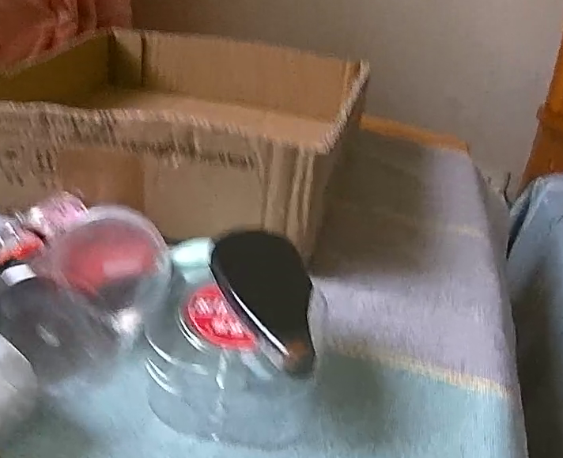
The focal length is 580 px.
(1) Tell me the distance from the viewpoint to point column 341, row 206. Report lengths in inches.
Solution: 16.5 inches from the camera.
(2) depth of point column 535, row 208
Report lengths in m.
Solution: I'd say 0.789 metres.
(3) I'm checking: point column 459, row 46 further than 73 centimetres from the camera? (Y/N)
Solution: Y
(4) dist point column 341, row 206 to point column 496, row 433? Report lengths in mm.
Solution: Just about 209 millimetres.
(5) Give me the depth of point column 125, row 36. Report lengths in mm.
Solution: It's 537 millimetres away.
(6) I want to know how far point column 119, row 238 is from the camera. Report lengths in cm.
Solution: 27.3 centimetres or so.
